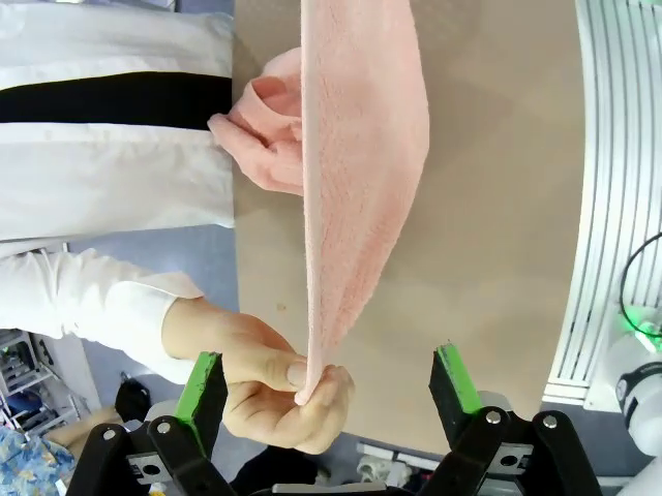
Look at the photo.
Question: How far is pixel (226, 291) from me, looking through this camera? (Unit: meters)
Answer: 1.928

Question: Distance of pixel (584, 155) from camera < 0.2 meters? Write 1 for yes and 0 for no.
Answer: 0

